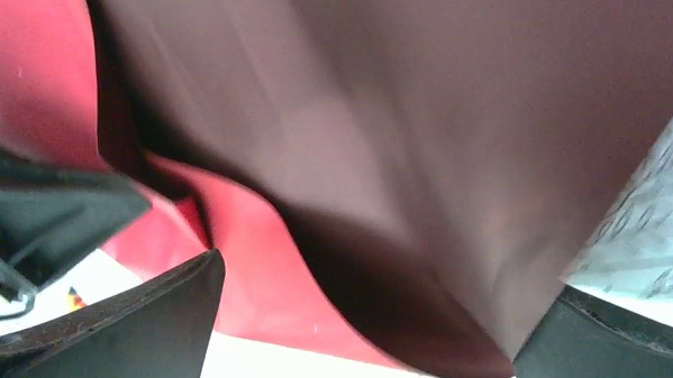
> What left-right shift would put the TCP in line with the paper @ (649,258)? Use centimetres. Digits only. Positive means right.
7.9
